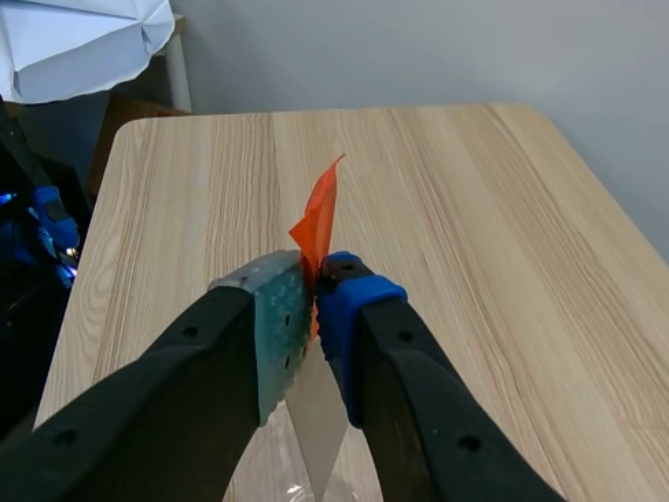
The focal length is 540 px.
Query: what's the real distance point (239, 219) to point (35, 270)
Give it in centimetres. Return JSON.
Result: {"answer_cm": 81.6}
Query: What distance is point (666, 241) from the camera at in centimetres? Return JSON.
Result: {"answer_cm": 78.1}
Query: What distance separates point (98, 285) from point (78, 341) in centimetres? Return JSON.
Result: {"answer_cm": 6.7}
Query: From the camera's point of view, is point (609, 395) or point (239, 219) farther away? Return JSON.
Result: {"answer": "point (239, 219)"}
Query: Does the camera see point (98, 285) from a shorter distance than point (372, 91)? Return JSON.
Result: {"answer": true}
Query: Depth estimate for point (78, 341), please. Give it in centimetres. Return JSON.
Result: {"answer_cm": 47.0}
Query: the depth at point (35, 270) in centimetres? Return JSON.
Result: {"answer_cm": 119.1}
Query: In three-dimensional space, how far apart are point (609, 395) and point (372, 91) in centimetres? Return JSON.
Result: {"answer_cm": 58.8}
